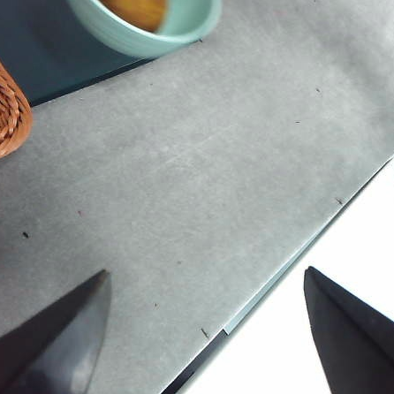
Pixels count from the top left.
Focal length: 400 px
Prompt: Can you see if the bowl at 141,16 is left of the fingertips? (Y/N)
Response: Y.

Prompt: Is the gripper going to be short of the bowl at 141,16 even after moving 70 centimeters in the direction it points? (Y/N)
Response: N.

